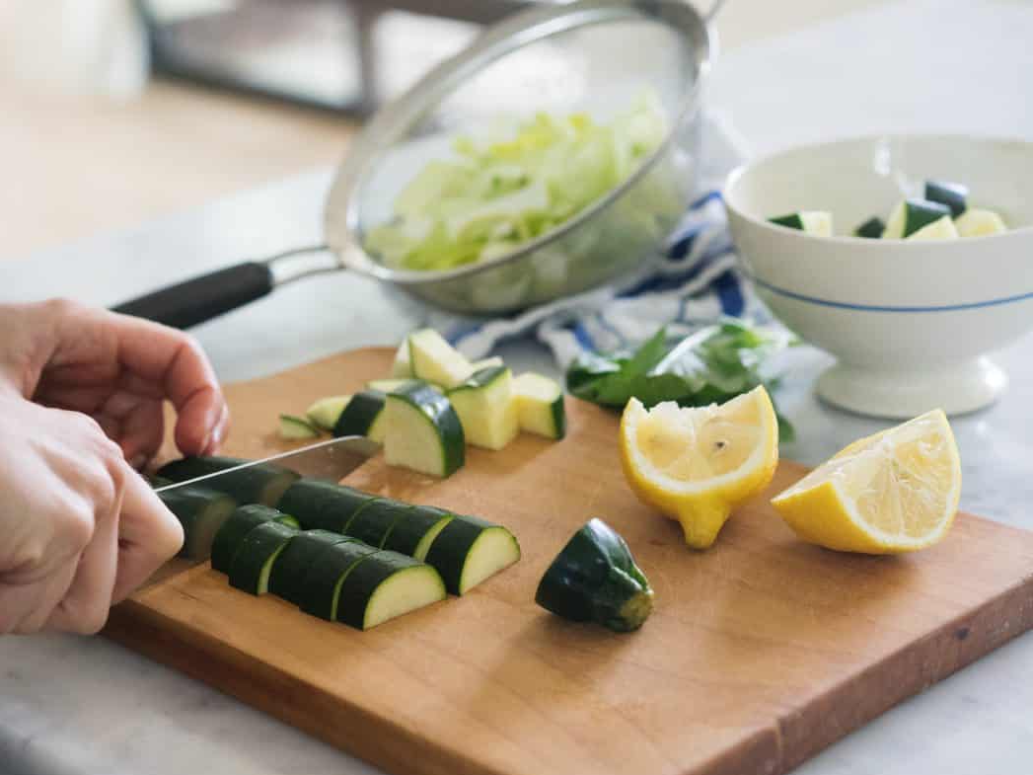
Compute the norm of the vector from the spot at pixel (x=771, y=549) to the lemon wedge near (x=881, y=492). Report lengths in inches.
Approximately 2.3 inches.

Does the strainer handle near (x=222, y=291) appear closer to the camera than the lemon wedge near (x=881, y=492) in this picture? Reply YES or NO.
NO.

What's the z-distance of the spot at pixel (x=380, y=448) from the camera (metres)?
Its depth is about 1.149 metres.

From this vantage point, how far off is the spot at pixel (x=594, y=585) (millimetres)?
The depth is 959 millimetres.

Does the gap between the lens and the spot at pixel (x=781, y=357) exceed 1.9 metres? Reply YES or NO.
NO.

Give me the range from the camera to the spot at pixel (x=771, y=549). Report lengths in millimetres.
Estimated at 1026 millimetres.

